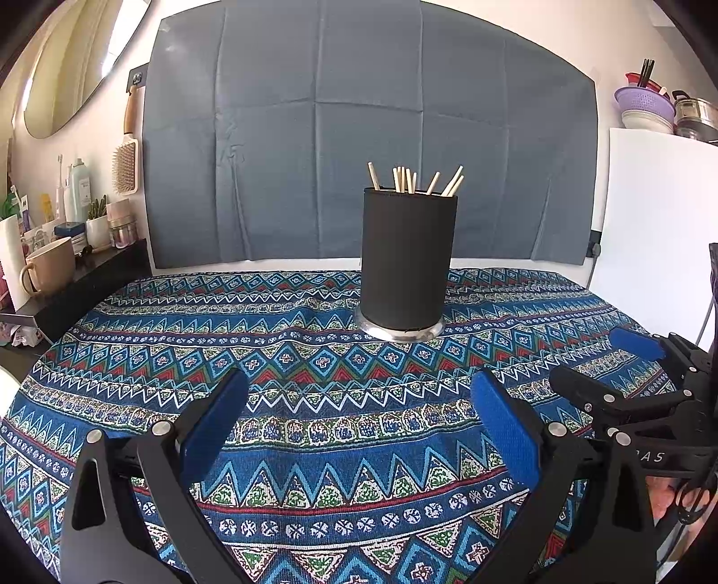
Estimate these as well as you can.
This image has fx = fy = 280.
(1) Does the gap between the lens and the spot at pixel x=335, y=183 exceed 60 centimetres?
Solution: no
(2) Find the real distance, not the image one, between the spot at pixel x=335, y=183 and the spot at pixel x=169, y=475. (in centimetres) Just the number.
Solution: 51.2
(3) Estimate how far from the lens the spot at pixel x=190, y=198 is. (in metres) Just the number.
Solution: 0.459
